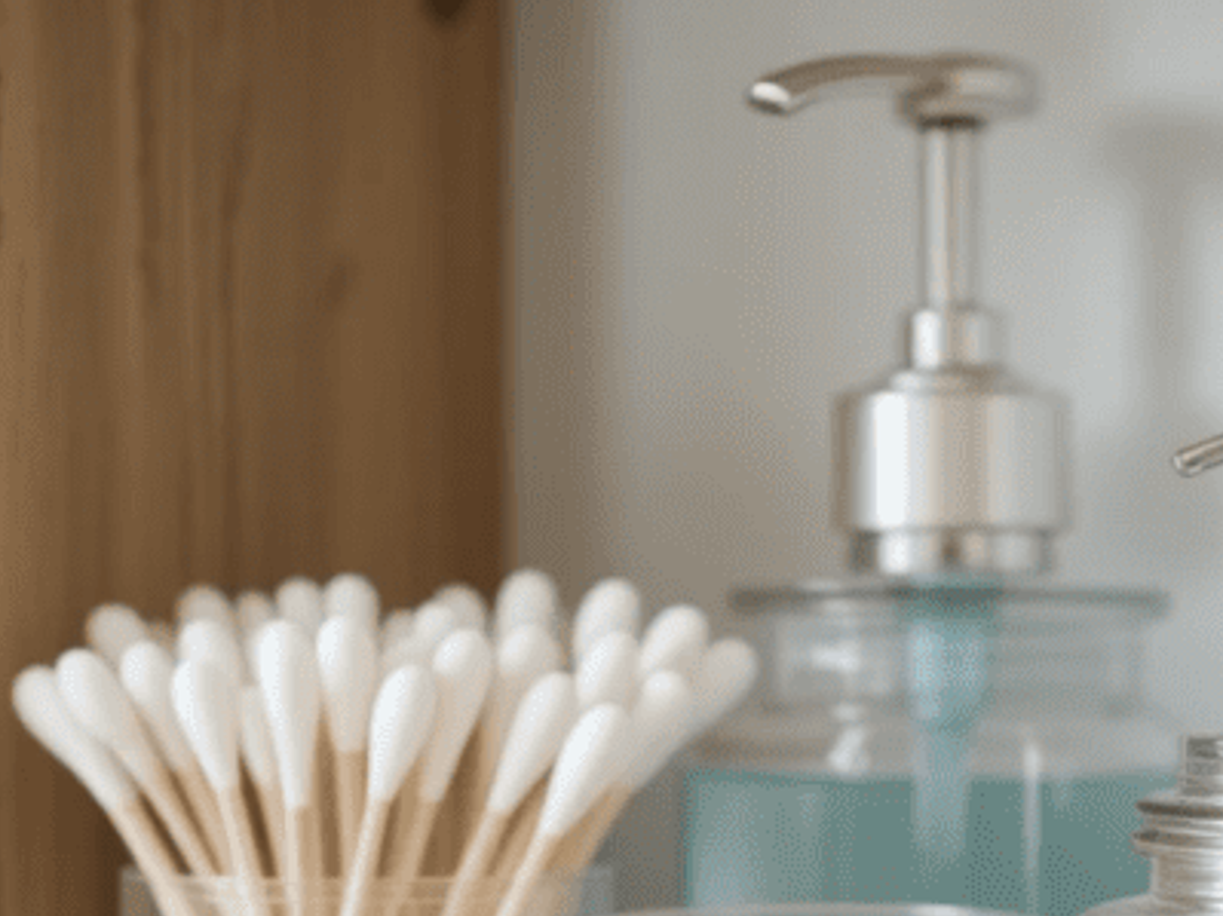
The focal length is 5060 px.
Given point (200, 718) and point (482, 430), the farther one from the lens is point (482, 430).
The silver pump dispenser @ (951, 372) has a depth from the camera of 58 centimeters.
Relative to the camera, point (1068, 813) sits at a depth of 57 centimeters.
The camera is separated from point (403, 222) by 65 centimeters.
